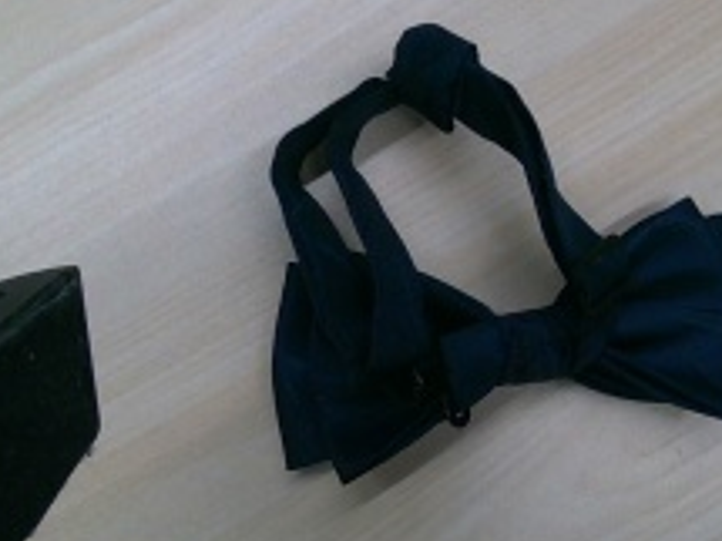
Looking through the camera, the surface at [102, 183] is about 18.4 centimeters away.
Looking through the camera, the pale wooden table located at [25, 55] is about 18.9 centimeters away.
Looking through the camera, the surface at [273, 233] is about 18.2 centimeters away.
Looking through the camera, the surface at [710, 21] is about 19.0 centimeters away.
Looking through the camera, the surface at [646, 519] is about 16.9 centimeters away.
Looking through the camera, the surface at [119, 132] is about 18.6 centimeters away.
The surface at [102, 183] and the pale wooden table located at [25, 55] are 3.9 centimeters apart.
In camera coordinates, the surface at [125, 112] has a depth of 18.7 centimeters.
